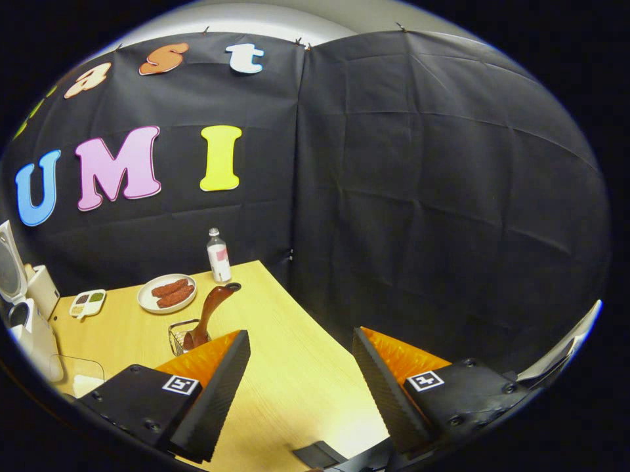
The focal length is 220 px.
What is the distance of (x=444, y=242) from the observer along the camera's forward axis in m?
0.636

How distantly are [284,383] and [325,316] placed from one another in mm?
839

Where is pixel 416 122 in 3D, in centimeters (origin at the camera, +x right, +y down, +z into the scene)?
(38.4, -47.7, 61.3)

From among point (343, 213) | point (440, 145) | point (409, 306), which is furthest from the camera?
point (343, 213)

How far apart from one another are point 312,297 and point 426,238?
29.01 inches

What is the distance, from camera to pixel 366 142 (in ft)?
2.547

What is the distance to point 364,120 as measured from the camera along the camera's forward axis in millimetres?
756

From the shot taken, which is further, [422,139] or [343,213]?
[343,213]

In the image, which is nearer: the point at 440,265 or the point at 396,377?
the point at 396,377

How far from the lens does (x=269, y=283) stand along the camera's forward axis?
0.660 m

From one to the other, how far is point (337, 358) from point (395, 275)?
51.0 cm

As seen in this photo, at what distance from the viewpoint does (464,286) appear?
23.06 inches

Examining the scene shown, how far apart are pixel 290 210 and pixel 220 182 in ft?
1.386

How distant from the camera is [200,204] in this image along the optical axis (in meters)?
0.785

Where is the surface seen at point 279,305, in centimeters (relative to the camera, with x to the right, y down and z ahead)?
(-9.6, 21.8, 54.8)

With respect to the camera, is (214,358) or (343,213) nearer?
(214,358)

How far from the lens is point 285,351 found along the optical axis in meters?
0.384

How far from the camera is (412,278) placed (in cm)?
73.7

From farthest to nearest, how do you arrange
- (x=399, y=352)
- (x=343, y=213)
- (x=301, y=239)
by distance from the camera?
(x=301, y=239) > (x=343, y=213) > (x=399, y=352)

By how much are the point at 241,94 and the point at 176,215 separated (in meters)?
0.722

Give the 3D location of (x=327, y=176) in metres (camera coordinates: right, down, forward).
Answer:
(0.059, -0.316, 0.949)

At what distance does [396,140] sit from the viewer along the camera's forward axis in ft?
2.261

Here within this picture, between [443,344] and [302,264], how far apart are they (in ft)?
2.821
